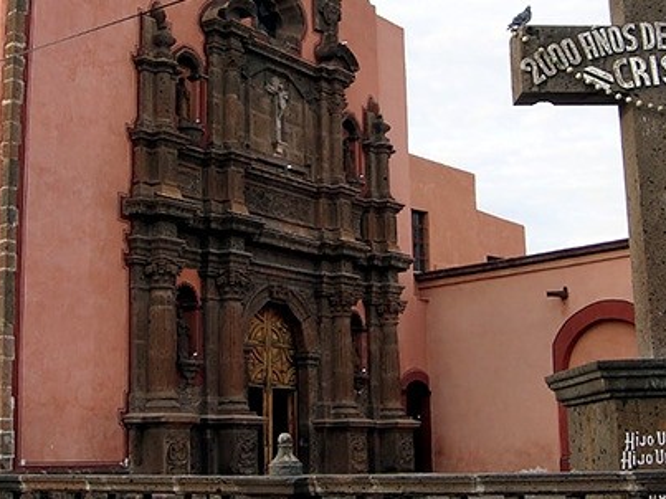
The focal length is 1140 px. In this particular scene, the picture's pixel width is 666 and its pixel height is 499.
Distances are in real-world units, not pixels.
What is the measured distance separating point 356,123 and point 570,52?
503 inches

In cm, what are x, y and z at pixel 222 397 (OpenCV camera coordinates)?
(-152, 203, 1571)

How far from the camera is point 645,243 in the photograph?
6.97 metres

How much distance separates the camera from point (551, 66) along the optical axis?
23.8ft

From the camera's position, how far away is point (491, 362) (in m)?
21.1

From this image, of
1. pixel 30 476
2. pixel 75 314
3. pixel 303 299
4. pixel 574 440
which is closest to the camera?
pixel 574 440

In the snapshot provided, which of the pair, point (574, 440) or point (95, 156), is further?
point (95, 156)

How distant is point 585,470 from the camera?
6883mm

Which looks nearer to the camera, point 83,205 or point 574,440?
point 574,440

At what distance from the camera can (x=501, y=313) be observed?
21.1 m

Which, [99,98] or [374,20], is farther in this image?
[374,20]

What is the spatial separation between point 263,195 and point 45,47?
4411 mm

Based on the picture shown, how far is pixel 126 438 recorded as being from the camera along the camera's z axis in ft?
47.4

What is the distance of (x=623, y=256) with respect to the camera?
63.4 ft

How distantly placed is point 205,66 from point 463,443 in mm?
8979

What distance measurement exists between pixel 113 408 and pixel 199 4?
6.22 metres

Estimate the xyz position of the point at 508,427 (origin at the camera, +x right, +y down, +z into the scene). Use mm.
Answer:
(3180, 3225, 20743)

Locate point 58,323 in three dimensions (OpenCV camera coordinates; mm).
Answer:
(-3317, 889, 13828)

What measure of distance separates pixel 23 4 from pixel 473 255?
15.5 meters

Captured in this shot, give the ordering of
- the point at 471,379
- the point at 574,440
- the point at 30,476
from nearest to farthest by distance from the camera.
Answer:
1. the point at 574,440
2. the point at 30,476
3. the point at 471,379

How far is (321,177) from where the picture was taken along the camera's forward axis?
18532 millimetres

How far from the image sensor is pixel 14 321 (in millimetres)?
13297

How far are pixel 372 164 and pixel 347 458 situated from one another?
5.30 m
